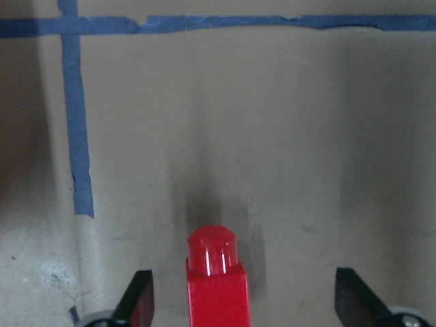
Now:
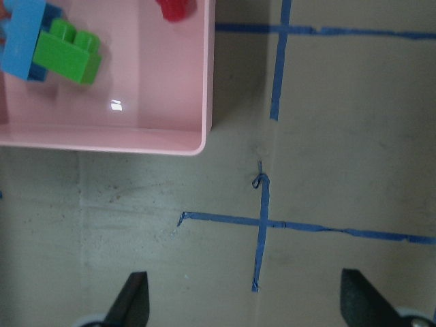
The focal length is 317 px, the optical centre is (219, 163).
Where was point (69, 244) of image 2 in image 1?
out of view
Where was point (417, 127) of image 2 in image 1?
[358, 185]
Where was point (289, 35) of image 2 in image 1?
[83, 37]
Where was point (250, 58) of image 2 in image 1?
[6, 90]
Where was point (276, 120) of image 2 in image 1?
[90, 213]
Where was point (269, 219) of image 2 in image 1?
out of view
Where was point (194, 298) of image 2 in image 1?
out of view
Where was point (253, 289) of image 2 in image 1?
out of view
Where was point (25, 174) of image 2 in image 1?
out of view
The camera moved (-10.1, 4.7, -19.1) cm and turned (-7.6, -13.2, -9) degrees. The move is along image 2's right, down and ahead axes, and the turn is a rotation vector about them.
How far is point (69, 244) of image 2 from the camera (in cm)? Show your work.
Same point in image 1: out of view, so can't triangulate
Estimated depth ≈ 45.7 cm
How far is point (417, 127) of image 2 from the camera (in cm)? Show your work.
Same point in image 1: (358, 185)
Lens distortion: small
Without the rotation = (358, 185) rotated by (7.6, 13.2, 9) degrees = (453, 174)
Parallax in y = 174 - 127 = 47 px
Pixels from centre = 174 - 163 = 11 px
Depth = (focal length × move down - pixels from centre × move ahead) / parallax = (317 × 4.7 - 11 × (-19.1)) / 47 = (1489.9 - (-210.1)) / 47 = 1700 / 47 = 36.2 cm
